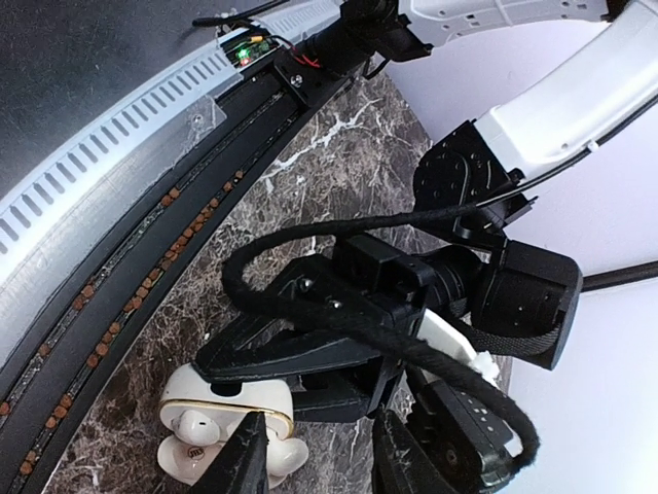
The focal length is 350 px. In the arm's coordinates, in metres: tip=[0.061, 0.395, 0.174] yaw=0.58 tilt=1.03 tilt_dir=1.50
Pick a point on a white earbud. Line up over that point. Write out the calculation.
White earbud: pixel (195, 429)
Going straight down, the gripper lands at: (146, 378)
Offset right in the picture ≈ -0.017 m (as if seen from straight overhead; perspective puts the point's pixel right of the landing spot)
Offset up in the picture ≈ -0.008 m
Picture right, in the arm's axes = (cos(yaw), sin(yaw)) = (cos(0.58), sin(0.58)) = (0.836, 0.548)
Picture up, in the arm's axes = (-sin(yaw), cos(yaw)) = (-0.548, 0.836)
Move = offset right × picture right + offset up × picture up = -0.017 × (0.836, 0.548) + (-0.008) × (-0.548, 0.836) = (-0.010, -0.016) m
New position = tip + move = (0.061, 0.395) + (-0.010, -0.016) = (0.051, 0.379) m
Distance to move = √((-0.010)² + (-0.016)²) = 0.019 m
Lined up before the move (within 0.02 m)? 0.019 < 0.02, so yes
